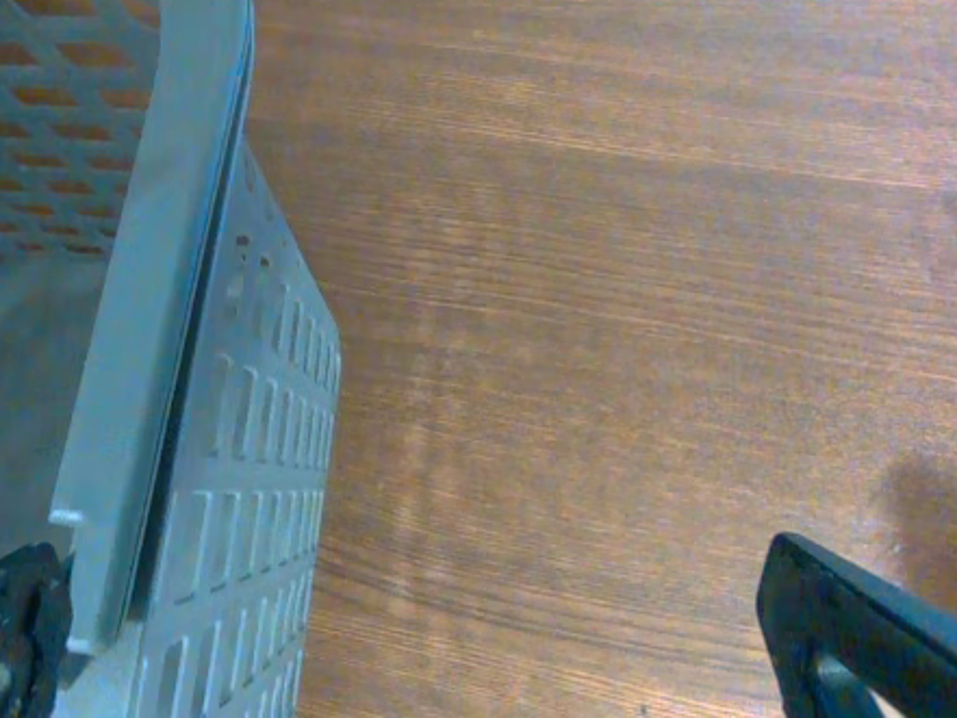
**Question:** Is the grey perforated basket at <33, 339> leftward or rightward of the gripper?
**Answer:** Measured against the claw, the grey perforated basket at <33, 339> lies left.

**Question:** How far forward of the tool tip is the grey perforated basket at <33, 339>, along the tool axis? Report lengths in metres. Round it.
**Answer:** Counting only the direction the gripper points, the grey perforated basket at <33, 339> is ahead of the jaw tips by 0.28 meters.

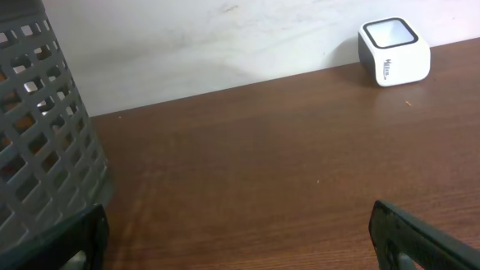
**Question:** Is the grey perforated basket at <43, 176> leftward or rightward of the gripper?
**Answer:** Measured against the claw, the grey perforated basket at <43, 176> lies left.

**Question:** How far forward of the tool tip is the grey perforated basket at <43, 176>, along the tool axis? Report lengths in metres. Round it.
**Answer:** Counting only the direction the gripper points, the grey perforated basket at <43, 176> is ahead of the jaw tips by 0.14 meters.

